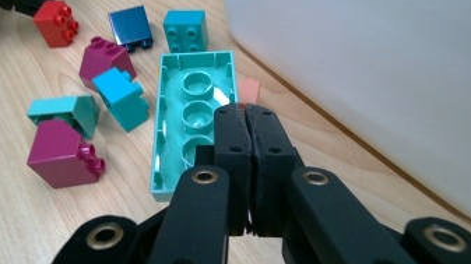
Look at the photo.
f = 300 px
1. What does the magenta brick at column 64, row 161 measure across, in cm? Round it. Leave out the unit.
4
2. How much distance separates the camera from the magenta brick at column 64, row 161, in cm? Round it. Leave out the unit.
17
